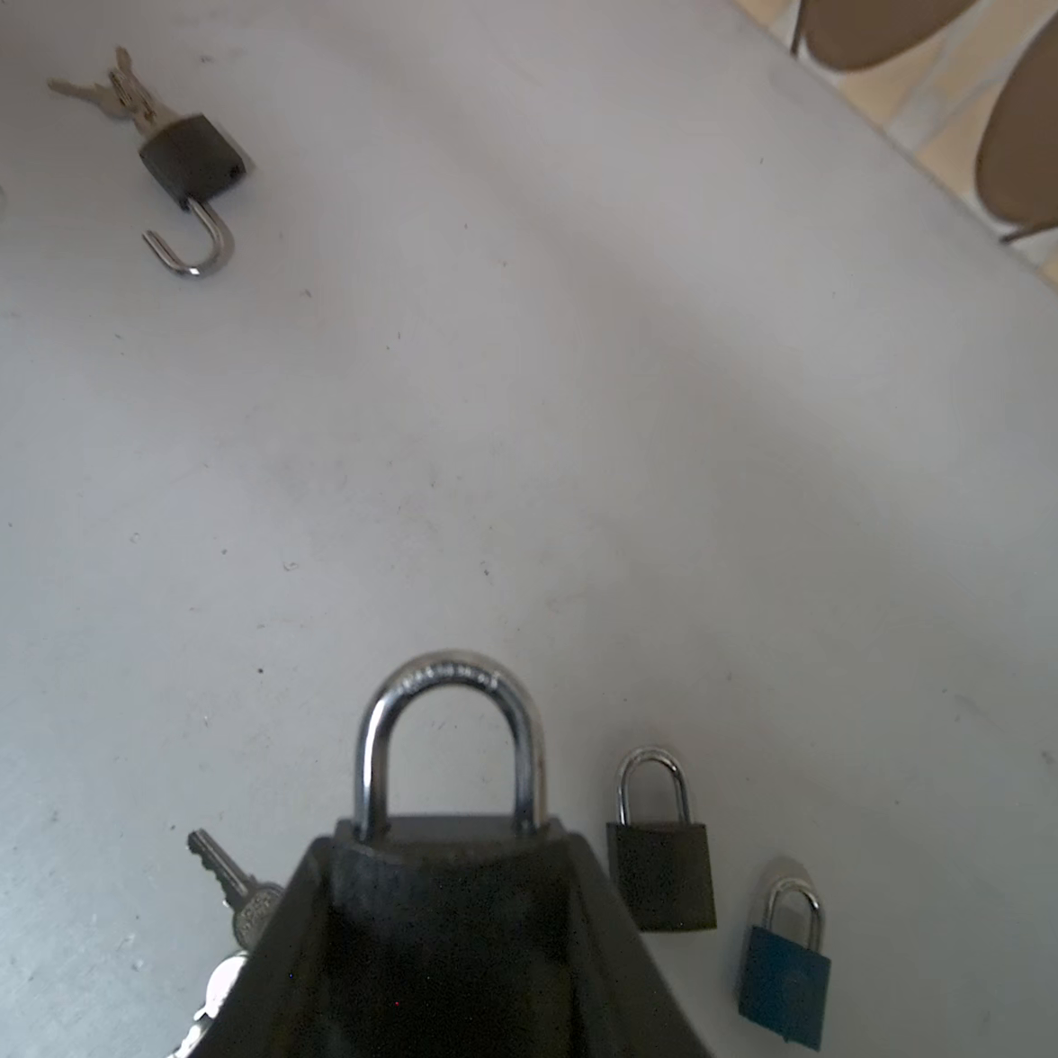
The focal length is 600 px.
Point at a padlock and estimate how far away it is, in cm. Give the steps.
Pixel: (659, 852)
Endpoints: (608, 846), (706, 834)
Apparent size = √((706 − 608)² + (846 − 834)²) = 99 px
Physical size ≈ 3.2 cm
Depth = focal length × physical size ÷ apparent size = 600 × 3.2 ÷ 99 = 19.4 cm
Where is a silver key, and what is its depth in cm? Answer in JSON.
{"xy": [252, 897], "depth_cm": 18.2}
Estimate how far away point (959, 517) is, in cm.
26.4
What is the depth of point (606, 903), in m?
0.07
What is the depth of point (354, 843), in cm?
8.3
